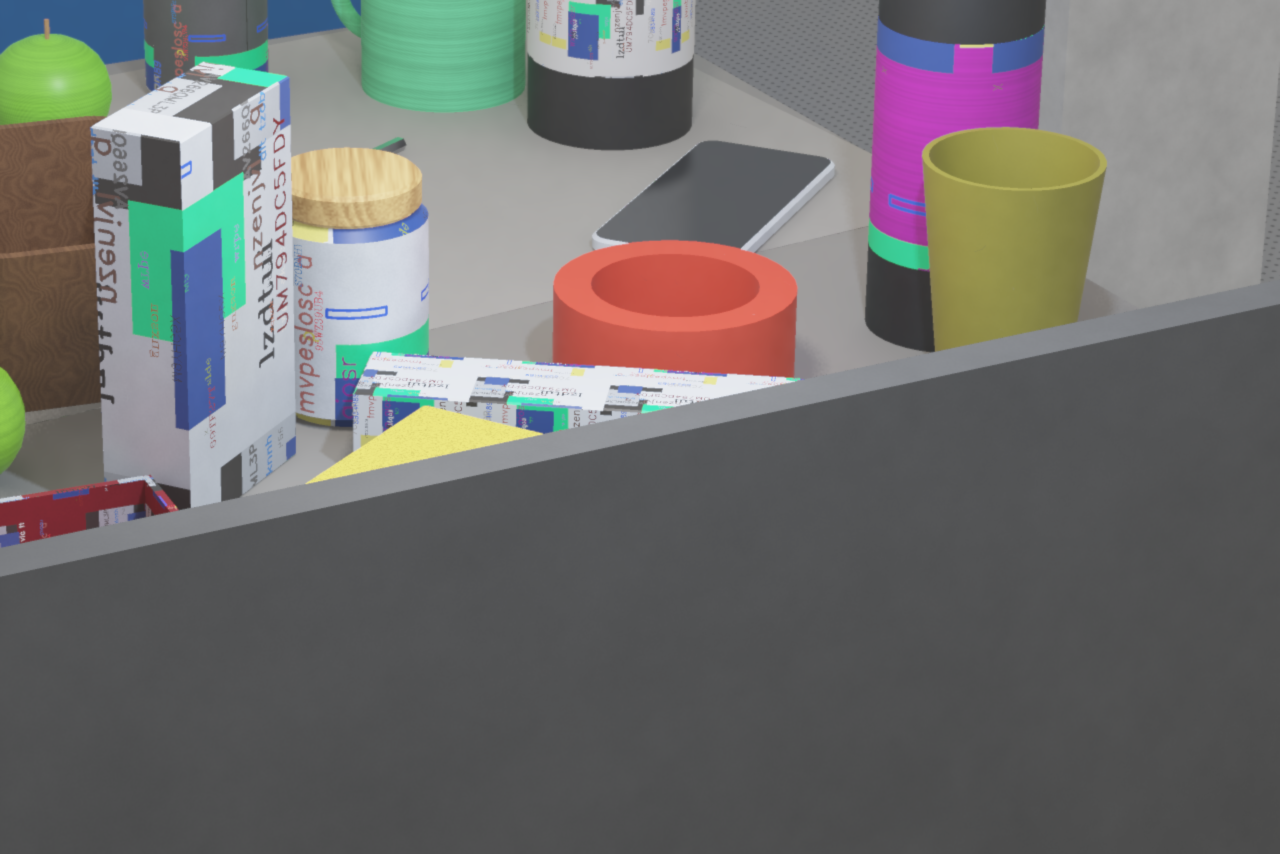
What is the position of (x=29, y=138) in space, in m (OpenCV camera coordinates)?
(-0.289, -0.137, 1.905)

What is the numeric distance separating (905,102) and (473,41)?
384 millimetres

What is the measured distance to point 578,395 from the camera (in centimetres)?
171.1

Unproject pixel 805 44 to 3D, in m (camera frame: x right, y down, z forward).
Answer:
(0.178, -0.410, 4.315)

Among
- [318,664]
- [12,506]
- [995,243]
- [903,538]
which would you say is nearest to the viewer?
[318,664]

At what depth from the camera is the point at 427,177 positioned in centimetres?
206.0

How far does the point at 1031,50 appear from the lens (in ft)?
5.96

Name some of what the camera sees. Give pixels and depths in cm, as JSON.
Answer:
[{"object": "phone", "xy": [720, 197], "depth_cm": 201.8}]

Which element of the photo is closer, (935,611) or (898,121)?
(935,611)

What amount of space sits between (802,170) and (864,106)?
6.868 feet

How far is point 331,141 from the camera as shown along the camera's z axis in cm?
210.6

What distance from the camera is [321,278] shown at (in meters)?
1.74

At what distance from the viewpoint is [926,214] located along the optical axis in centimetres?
178.8

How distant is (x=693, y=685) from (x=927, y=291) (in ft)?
1.45

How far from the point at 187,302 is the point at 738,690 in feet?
1.02

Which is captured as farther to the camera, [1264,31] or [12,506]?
[1264,31]

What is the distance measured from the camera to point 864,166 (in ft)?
6.85

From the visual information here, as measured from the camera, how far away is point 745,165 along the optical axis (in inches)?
81.14
